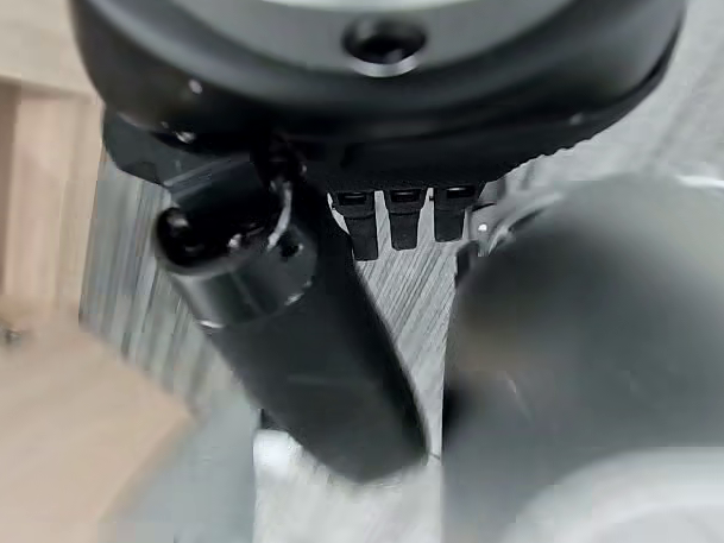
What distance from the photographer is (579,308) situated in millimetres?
71

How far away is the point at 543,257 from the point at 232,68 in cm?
7.3

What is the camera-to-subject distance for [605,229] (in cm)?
8.0

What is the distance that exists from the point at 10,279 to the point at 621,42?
99.2 cm

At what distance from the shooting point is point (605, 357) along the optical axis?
2.49 inches

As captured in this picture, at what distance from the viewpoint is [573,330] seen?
69 millimetres

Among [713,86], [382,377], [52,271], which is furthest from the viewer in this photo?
[52,271]

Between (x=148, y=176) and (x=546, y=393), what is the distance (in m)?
0.081

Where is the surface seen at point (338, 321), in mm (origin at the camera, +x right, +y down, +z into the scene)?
(-4, 9, 64)

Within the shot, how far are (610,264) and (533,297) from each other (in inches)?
1.29

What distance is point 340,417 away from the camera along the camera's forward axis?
2.86 inches

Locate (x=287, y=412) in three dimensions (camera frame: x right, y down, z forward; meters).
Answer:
(-0.015, 0.028, 0.069)

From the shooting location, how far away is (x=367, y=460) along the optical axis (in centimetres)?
8.3

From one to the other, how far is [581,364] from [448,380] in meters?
0.027

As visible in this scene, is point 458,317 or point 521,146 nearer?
point 521,146

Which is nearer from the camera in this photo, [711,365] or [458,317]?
[711,365]

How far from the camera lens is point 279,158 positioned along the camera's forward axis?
6.1 centimetres

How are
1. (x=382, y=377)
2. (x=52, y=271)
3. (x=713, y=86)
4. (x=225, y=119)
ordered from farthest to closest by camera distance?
(x=52, y=271), (x=713, y=86), (x=382, y=377), (x=225, y=119)

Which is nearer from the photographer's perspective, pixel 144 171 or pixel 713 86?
pixel 144 171

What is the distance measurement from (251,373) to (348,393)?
0.064 ft

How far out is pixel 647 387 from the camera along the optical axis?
2.27 inches

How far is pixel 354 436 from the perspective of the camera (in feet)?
0.252

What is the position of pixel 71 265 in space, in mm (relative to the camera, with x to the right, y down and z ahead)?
(-581, -11, 723)
